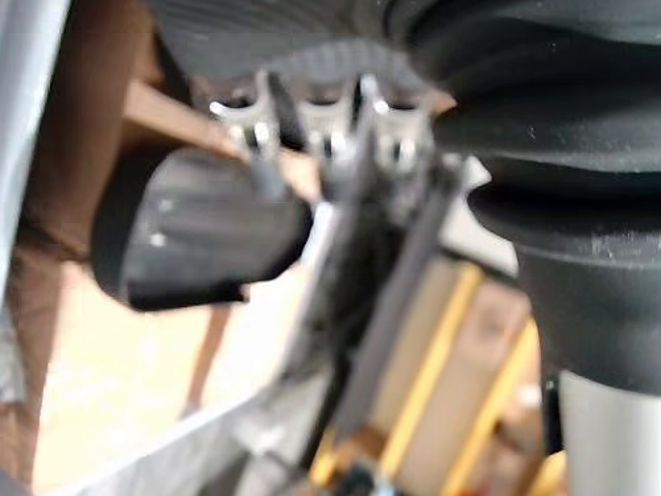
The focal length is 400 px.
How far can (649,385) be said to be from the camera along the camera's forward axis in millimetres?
65

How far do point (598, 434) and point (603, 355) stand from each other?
0.023m

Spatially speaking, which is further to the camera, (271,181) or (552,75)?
(271,181)

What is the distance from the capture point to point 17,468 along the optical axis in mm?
369

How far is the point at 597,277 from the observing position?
6.5 centimetres

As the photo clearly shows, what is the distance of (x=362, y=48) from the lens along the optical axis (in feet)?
0.311

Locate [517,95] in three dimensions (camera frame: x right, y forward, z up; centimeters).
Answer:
(2.9, 6.3, 2.4)

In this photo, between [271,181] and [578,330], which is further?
[271,181]

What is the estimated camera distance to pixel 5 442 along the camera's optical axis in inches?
14.54

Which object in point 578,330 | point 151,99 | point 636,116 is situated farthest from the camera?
point 151,99

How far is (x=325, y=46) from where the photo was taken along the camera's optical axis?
9.5 cm

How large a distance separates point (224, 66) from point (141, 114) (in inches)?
9.23

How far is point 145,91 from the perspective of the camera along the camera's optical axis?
0.308 metres

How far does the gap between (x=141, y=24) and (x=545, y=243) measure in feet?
1.048

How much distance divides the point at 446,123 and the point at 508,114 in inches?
0.63

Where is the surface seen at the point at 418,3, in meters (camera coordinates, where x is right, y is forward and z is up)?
(0.014, 0.067, 0.039)

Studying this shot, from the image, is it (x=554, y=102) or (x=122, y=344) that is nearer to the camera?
(x=554, y=102)

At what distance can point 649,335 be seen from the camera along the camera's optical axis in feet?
0.204

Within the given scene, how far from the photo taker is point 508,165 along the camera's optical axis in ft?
0.241

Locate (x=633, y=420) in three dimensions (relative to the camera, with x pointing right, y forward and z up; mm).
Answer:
(57, 71, -32)

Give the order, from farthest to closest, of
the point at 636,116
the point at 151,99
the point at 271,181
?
the point at 151,99 > the point at 271,181 > the point at 636,116

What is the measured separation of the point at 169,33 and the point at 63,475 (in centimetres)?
46.5

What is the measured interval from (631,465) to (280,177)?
18.1 cm
